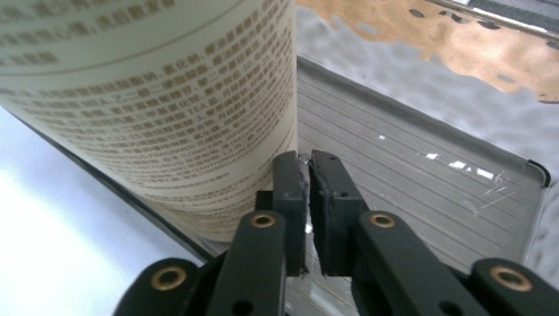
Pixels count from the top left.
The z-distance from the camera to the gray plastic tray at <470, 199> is 16.5 cm.
